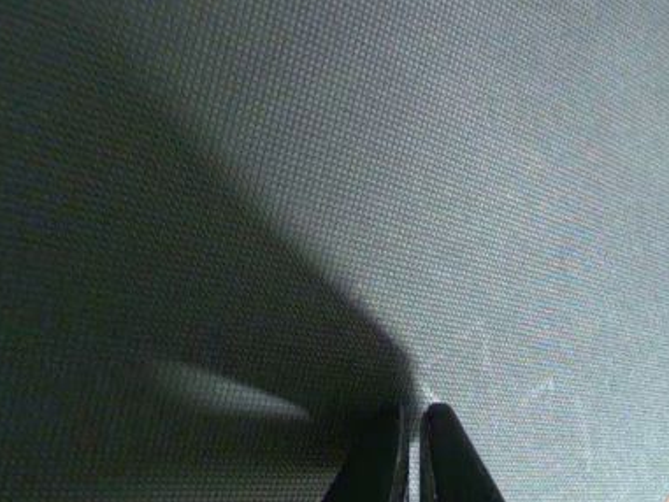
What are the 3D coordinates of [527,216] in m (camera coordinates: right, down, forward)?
(0.039, -0.007, 0.110)

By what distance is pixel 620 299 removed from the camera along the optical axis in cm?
12.0

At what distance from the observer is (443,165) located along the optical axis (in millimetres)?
102

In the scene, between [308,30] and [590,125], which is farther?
[590,125]

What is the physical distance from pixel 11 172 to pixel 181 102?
2.3 centimetres

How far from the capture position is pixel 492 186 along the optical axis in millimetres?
107

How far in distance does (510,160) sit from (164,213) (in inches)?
2.51

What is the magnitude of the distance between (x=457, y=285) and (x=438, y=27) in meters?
0.05

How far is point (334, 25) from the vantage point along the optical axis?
0.09m

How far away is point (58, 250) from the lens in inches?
3.16

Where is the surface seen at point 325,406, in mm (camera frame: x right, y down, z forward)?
(-1, 25, 95)

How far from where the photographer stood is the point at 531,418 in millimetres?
110

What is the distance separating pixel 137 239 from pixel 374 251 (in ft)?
0.12

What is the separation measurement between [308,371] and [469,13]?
2.73 inches

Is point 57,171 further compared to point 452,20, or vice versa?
point 452,20

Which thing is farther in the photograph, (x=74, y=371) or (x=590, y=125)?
(x=590, y=125)

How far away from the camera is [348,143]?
3.70 inches

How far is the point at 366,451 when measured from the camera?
0.247 feet

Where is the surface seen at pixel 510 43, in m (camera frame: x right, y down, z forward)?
(0.034, -0.040, 0.104)

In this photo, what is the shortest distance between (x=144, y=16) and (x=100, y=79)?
11 mm

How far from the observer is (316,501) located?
0.09 meters
